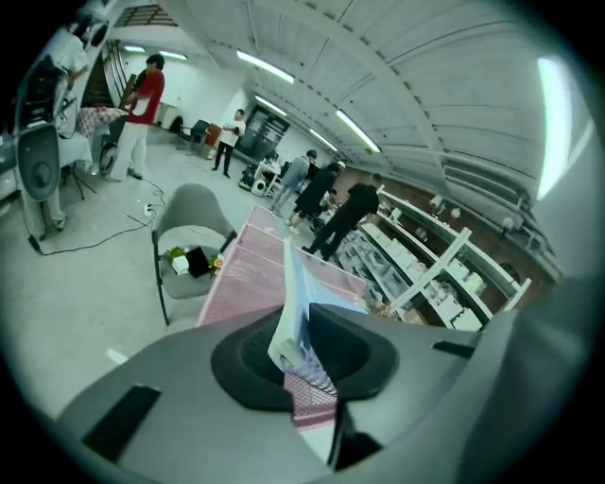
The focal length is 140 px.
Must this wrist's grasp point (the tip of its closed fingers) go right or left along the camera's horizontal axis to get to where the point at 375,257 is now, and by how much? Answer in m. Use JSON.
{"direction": "right", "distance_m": 1.296}

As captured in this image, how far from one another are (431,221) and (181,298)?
9.555 feet

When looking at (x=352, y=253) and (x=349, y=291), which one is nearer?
(x=349, y=291)

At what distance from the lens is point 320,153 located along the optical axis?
525.3 centimetres

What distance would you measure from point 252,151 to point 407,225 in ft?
18.32

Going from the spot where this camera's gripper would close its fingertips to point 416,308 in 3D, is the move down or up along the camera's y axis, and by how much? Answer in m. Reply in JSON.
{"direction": "down", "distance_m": 1.121}

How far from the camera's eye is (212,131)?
315.8cm

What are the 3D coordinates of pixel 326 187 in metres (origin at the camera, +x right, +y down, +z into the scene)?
(0.504, -1.003, 2.711)

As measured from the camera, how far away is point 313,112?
3.50 m

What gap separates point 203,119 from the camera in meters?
2.87

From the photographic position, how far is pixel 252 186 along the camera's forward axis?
11.251 ft

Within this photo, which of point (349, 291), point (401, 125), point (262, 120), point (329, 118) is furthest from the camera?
point (262, 120)

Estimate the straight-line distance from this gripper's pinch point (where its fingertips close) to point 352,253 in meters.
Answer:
2.86

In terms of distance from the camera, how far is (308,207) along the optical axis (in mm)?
2899

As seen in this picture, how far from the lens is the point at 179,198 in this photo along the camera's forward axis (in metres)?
0.66

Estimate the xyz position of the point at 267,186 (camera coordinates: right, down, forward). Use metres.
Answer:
(-0.963, -1.499, 3.954)

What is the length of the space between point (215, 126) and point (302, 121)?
2919mm

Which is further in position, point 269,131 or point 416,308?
point 269,131

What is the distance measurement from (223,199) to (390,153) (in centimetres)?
404.5

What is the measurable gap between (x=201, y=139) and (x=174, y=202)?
4032 millimetres

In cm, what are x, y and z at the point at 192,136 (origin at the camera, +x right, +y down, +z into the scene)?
(-292.7, -274.1, 278.7)

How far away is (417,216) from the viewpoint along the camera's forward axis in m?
2.19

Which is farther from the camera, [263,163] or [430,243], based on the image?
[263,163]

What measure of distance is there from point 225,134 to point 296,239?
3.04 metres

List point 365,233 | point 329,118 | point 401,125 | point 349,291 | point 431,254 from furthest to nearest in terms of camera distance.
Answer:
point 329,118 > point 365,233 > point 401,125 > point 431,254 > point 349,291

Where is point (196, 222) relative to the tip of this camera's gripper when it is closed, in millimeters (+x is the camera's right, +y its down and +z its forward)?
(-704, -156, 710)

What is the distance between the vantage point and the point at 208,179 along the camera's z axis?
2.66 metres
